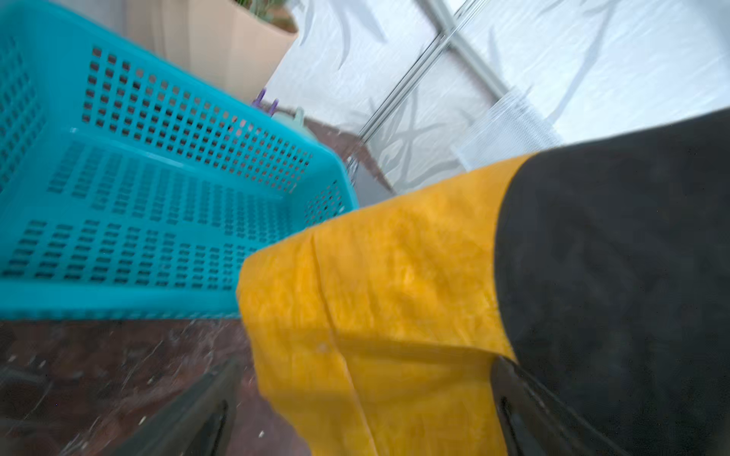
The basket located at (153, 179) lies to the gripper's left.
In the gripper's frame, the orange cloth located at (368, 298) sits relative to its pointing line, up or down, at 1.5 centimeters up.
The side offset from the fingertips to the orange cloth works out to 0.2 centimeters right.
The fingertips would draw level with the orange cloth after a forward move of 2.0 centimeters.
The basket lies ahead of the gripper tips, along the gripper axis, by 23.2 centimeters.
